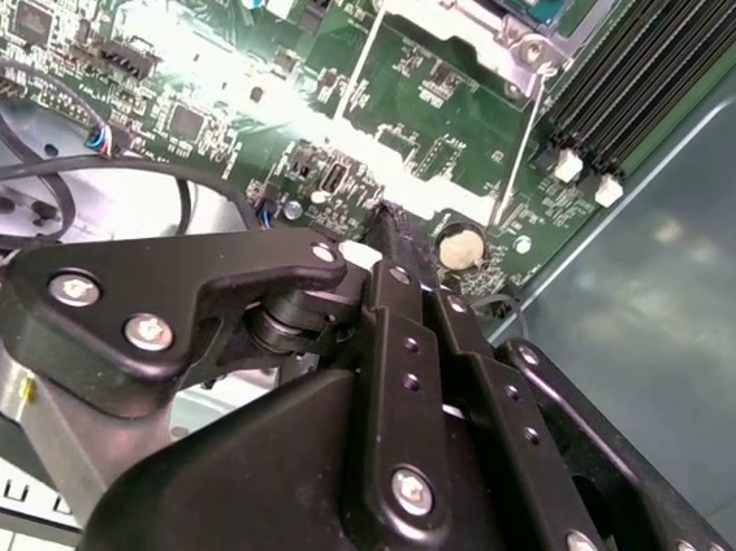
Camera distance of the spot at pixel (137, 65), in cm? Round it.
It's about 18 cm away.
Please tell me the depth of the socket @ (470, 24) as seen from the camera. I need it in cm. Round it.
It's roughly 17 cm from the lens.
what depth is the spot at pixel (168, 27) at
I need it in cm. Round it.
About 18 cm.
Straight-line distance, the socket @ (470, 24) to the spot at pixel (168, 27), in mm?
104 mm
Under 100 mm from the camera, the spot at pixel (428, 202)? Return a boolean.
false
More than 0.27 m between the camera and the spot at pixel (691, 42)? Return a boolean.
false
